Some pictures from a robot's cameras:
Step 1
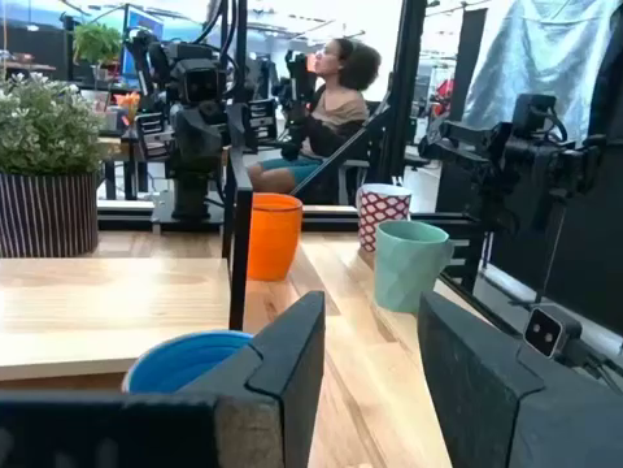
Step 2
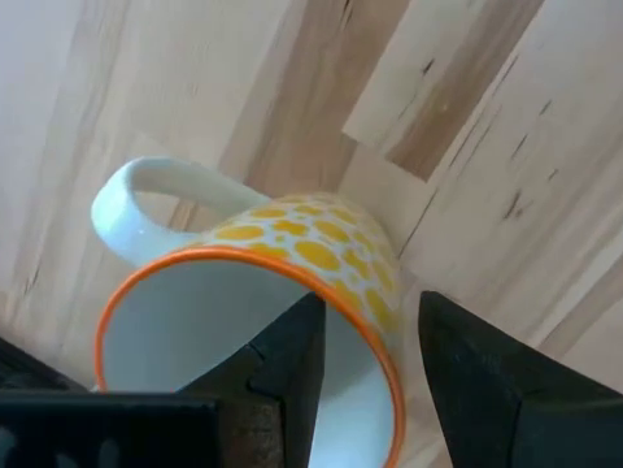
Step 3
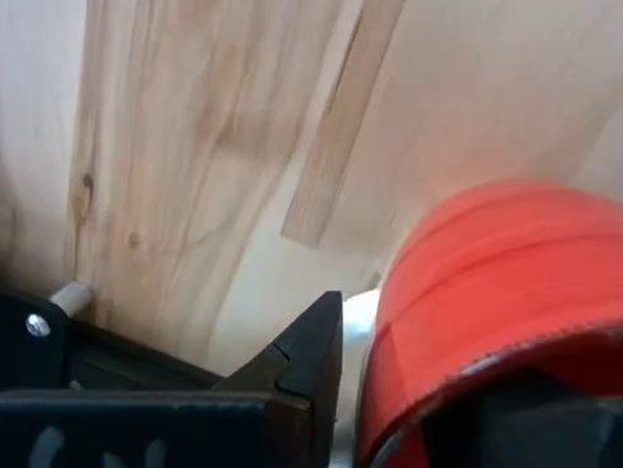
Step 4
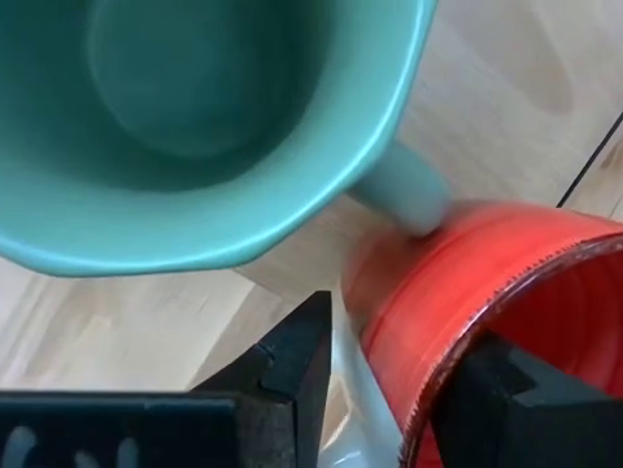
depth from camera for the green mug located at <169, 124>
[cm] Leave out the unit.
15.8
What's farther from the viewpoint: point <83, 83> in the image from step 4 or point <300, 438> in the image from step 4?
point <83, 83> in the image from step 4
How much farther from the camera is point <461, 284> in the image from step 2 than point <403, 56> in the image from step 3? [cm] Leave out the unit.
5.9
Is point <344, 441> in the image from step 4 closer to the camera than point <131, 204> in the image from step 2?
No
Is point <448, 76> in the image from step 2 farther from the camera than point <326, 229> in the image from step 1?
No
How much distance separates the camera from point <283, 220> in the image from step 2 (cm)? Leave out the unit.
11.7
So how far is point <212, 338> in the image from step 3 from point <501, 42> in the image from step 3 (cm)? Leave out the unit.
16.5
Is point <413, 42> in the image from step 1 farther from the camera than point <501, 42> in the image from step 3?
Yes
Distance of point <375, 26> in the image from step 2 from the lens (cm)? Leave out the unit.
16.8
